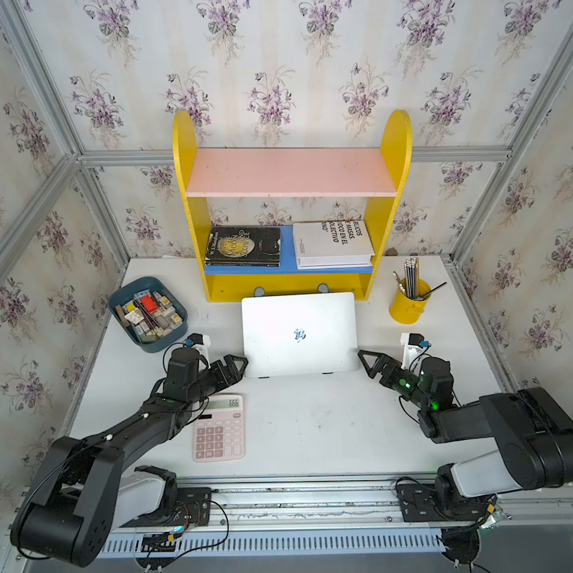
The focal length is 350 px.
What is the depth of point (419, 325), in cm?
106.0
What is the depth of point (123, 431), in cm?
51.6
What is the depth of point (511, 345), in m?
1.02
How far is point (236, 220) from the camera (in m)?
1.16
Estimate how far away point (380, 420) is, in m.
0.88
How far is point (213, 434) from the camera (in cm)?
82.7
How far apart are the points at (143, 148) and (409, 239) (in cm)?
90.9
